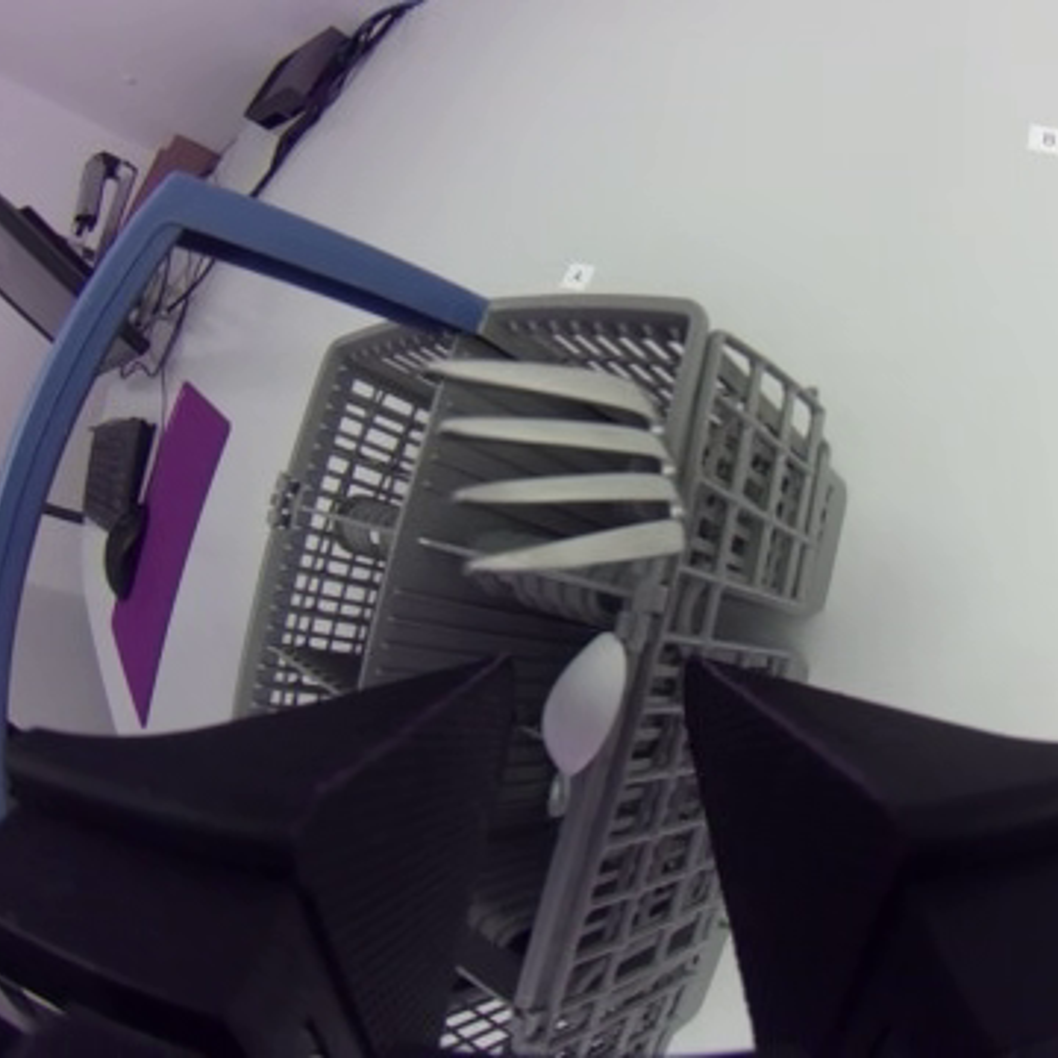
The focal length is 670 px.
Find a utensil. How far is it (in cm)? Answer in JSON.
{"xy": [586, 721], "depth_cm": 11.7}
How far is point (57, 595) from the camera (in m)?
2.064
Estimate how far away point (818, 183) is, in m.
0.257
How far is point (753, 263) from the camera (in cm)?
26.6
